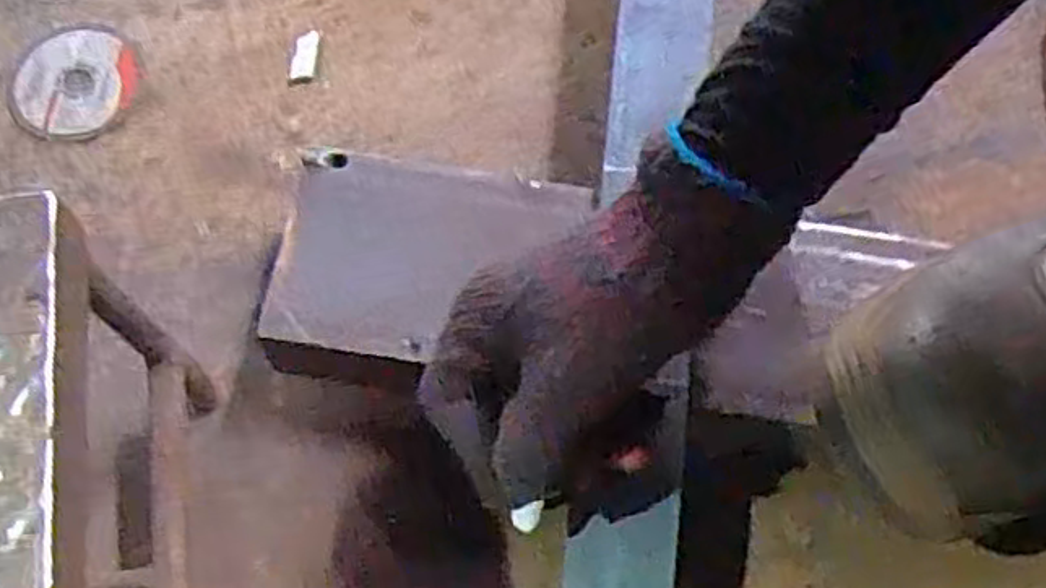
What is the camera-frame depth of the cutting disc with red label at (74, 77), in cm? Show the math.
Edges: (9, 84), (138, 84)
Physical size across the line of sight ≈ 7.1 cm
Size in pixels = 138 − 9 = 129 px
Focal length ≈ 1030 px
Distance = focal length × physical size / size in pixels = 1030 × 7.1 / 129 = 56.7 cm
